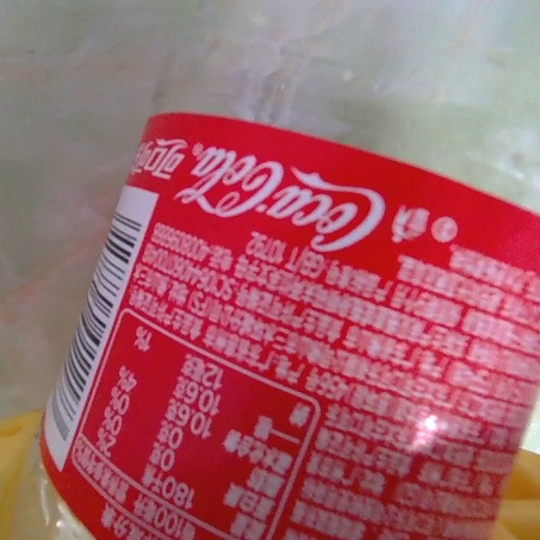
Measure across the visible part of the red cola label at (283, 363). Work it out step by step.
Physical size ≈ 6.5 cm
Edges: (89, 296), (519, 446)
Size in the image = √((519 - 89)² + (446 - 296)²) = 455 px
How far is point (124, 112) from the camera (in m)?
0.096
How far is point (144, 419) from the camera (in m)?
0.061
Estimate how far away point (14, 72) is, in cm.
9.3
